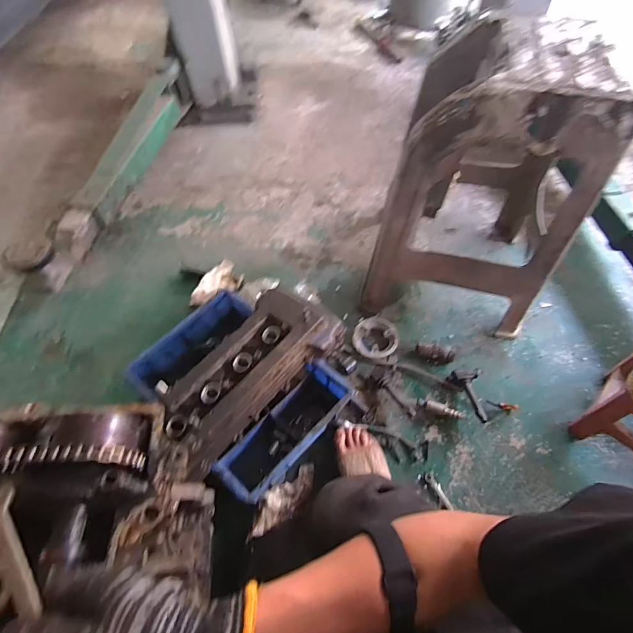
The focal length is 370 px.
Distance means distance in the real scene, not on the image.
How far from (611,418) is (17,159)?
211.5cm

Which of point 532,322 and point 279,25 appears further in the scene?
point 279,25

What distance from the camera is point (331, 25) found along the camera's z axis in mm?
2190

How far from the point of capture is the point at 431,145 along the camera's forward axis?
2.220ft

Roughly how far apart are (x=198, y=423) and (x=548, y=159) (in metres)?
1.028

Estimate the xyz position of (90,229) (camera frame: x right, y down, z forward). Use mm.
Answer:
(-674, -259, 1188)

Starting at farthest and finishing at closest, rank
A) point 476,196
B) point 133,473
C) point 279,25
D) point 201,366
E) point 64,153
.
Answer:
point 279,25 → point 64,153 → point 476,196 → point 201,366 → point 133,473

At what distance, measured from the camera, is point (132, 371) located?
89.5 centimetres

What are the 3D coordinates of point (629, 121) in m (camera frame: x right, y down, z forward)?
(0.500, -0.310, 0.561)

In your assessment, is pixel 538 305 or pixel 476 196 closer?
pixel 538 305

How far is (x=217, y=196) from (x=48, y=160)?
76.6cm

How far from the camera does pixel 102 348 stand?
3.218 ft

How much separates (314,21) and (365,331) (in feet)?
6.812

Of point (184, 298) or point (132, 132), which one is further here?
point (132, 132)

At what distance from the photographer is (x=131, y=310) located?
3.731 feet

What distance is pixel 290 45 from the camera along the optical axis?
2070 millimetres

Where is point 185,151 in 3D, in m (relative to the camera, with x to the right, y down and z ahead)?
(-0.516, -0.657, 1.559)

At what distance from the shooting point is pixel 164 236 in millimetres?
1255

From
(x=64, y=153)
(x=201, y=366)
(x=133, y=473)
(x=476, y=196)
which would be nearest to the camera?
(x=133, y=473)

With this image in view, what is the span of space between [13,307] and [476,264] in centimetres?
122.3

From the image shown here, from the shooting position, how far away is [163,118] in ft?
4.884

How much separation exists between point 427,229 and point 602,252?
597 mm

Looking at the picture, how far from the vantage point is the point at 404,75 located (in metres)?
1.821
